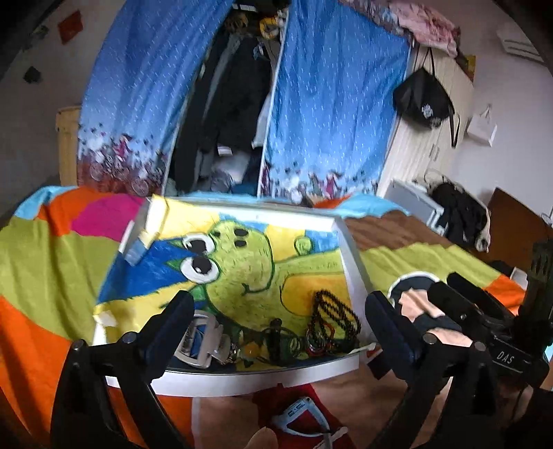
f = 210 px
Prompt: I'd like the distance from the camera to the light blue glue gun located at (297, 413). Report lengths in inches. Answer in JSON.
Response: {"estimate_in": 7.1}

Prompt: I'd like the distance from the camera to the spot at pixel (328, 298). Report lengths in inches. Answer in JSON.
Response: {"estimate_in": 11.8}

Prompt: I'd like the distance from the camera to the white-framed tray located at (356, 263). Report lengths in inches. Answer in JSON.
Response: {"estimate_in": 13.1}

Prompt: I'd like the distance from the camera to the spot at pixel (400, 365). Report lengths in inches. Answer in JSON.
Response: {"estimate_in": 2.5}

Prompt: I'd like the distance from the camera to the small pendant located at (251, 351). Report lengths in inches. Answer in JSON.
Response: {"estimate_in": 8.7}

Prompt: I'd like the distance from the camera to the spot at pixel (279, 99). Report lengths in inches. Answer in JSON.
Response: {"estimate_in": 31.0}

